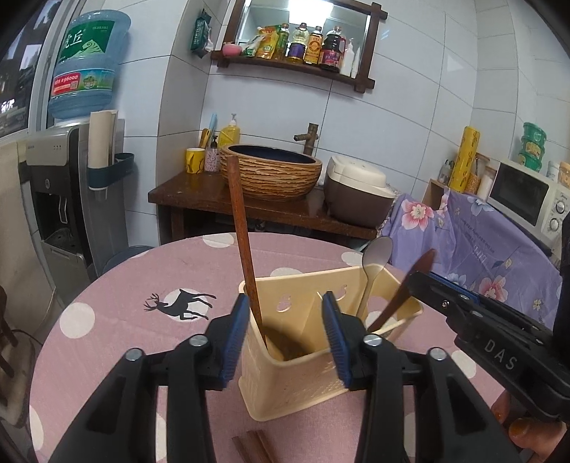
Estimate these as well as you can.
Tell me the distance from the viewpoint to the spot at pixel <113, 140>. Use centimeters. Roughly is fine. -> 47 centimeters
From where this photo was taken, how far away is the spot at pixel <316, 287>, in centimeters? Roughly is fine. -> 19 centimeters
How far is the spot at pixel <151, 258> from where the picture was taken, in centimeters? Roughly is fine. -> 37 centimeters
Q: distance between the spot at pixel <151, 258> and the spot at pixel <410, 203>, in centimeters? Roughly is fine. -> 81 centimeters
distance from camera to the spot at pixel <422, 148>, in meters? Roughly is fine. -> 1.01 meters
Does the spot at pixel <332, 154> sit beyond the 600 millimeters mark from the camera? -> yes
